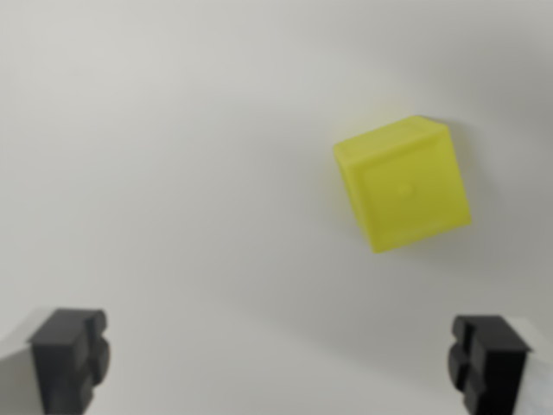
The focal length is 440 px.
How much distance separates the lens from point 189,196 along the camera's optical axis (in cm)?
28.6

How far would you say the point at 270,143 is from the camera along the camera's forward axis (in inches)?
10.85

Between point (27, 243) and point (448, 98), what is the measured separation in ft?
0.940

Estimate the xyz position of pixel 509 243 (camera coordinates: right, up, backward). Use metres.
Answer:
(0.150, -0.023, -0.293)

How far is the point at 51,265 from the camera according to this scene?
0.298 m

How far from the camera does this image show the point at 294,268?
0.299 meters

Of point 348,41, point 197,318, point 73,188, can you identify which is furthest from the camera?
point 197,318

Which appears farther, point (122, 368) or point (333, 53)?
point (122, 368)

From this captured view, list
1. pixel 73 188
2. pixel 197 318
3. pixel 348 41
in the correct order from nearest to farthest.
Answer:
pixel 348 41, pixel 73 188, pixel 197 318

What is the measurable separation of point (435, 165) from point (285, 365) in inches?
7.14

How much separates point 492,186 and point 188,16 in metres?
0.213

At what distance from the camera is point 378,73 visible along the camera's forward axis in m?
0.263

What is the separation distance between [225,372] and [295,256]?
0.104 meters

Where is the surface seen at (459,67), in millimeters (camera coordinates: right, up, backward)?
(104, 84, -261)

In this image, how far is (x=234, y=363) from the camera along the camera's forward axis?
0.320 m

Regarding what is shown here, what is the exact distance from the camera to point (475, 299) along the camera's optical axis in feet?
1.000

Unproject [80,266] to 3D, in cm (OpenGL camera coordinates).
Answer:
(-13.7, -3.9, -29.9)

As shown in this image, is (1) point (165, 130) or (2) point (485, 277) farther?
(2) point (485, 277)

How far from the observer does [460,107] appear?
26.8cm

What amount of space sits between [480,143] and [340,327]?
0.154 meters

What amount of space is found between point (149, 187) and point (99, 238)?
0.050 metres

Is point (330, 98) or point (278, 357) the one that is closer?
point (330, 98)

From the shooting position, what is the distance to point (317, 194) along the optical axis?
0.284m
